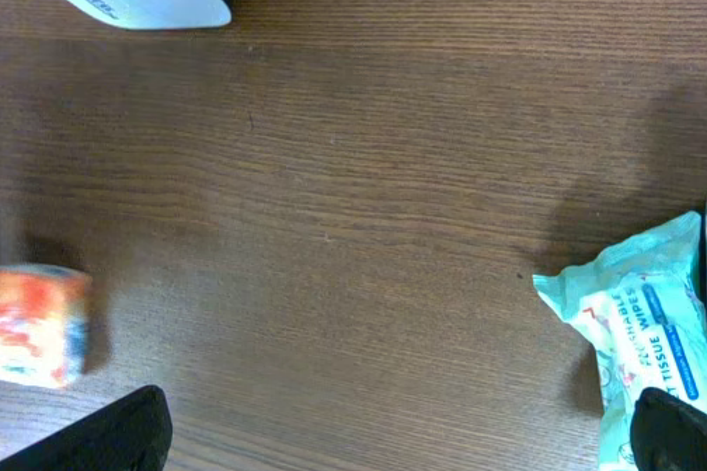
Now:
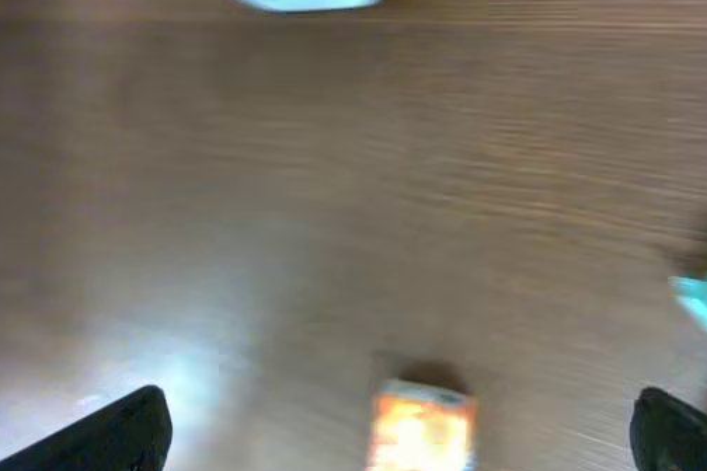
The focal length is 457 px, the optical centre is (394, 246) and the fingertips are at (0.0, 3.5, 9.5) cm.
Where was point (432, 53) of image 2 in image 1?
[290, 73]
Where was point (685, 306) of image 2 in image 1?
[544, 300]
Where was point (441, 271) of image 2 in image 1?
[320, 286]
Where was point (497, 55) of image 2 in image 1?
[353, 74]
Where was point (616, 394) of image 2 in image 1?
[489, 388]
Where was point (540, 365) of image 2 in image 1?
[421, 368]
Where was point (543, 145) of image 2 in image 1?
[406, 159]
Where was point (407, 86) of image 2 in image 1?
[269, 105]
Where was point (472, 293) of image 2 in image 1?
[352, 306]
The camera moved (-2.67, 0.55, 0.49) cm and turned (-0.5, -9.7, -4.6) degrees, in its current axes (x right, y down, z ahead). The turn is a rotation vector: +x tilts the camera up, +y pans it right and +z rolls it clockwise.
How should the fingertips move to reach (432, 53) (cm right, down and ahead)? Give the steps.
Same point in image 1: (290, 73)
Lens distortion: small
With the camera's turn undone = (290, 73) rotated by (0.5, 9.7, 4.6) degrees = (383, 68)
Disparity in x = 383 - 432 = -49 px
Pixels from centre = 383 - 394 = -11 px
Depth = (focal length * move right - pixels from centre * move ahead) / disparity = (457 * (-2.67) - (-11) * 0.49) / (-49) = (-1220.19 - (-5.39)) / (-49) = -1214.8 / (-49) = 24.8 cm
Right of the camera = (x - centre x) * depth / focal length = (432 - 394) * 24.8 / 457 = 2.1 cm
Down from the camera = (y - centre y) * depth / focal length = (53 - 246) * 24.8 / 457 = -10.5 cm
Offset = (right, down, depth) - fingertips = (2.1, -10.5, 24.8) - (0.0, 3.5, 9.5) = (2.1, -14.0, 15.3) cm
Would closing now pinch that exact spot? no
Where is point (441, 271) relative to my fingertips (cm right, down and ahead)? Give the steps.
Same point in image 1: (320, 286)
Lens distortion: small
With the camera's turn undone = (320, 286) rotated by (0.5, 9.7, 4.6) degrees = (395, 279)
Disparity in x = 395 - 441 = -46 px
Pixels from centre = 395 - 394 = 1 px
Depth = (focal length * move right - pixels from centre * move ahead) / disparity = (457 * (-2.67) - 1 * 0.49) / (-46) = (-1220.19 - 0.49) / (-46) = -1220.68 / (-46) = 26.5 cm
Right of the camera = (x - centre x) * depth / focal length = (441 - 394) * 26.5 / 457 = 2.7 cm
Down from the camera = (y - centre y) * depth / focal length = (271 - 246) * 26.5 / 457 = 1.4 cm
Offset = (right, down, depth) - fingertips = (2.7, 1.4, 26.5) - (0.0, 3.5, 9.5) = (2.7, -2.1, 17.0) cm
Would closing now pinch that exact spot? no
